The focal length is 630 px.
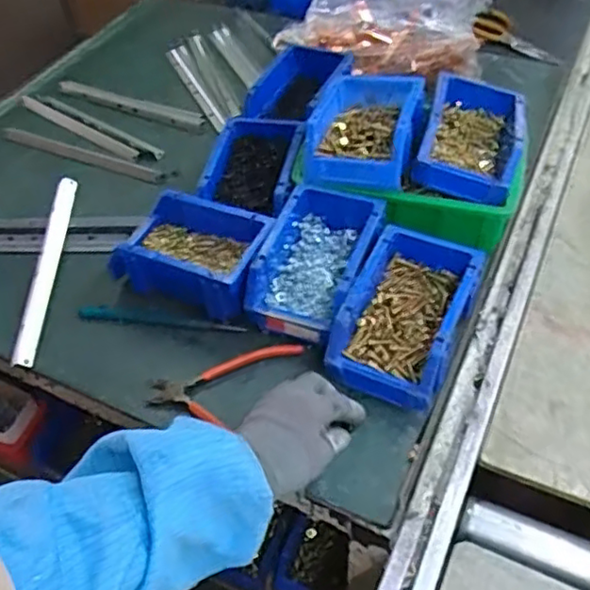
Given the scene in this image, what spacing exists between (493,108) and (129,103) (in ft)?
1.73

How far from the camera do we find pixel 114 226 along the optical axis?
0.76 metres

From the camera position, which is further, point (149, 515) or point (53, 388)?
point (53, 388)

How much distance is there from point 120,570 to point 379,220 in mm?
420

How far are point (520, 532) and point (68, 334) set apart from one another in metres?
0.48

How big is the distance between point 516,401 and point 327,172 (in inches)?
12.07

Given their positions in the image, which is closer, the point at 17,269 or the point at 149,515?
the point at 149,515

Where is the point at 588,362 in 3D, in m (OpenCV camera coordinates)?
(0.292, 0.067, 0.629)

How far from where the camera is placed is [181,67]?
1.04 metres

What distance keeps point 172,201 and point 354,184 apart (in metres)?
0.20

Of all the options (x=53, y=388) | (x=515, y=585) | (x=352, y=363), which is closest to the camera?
(x=515, y=585)

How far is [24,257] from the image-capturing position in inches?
29.68

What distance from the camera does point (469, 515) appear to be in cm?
55.6

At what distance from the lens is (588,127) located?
0.88 metres

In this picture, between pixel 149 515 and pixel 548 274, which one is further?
pixel 548 274

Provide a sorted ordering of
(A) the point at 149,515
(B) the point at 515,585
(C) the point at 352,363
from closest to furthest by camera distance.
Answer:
(A) the point at 149,515, (B) the point at 515,585, (C) the point at 352,363

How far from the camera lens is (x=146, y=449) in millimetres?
411

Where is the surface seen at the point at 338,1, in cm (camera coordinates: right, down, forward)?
(6.4, -43.0, 92.6)

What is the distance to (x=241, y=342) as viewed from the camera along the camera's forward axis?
64.3cm

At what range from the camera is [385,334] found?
60.1 centimetres

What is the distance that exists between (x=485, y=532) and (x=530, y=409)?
0.409ft

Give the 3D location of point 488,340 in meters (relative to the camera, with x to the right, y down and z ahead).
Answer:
(0.200, 0.047, 0.654)

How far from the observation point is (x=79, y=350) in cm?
66.3
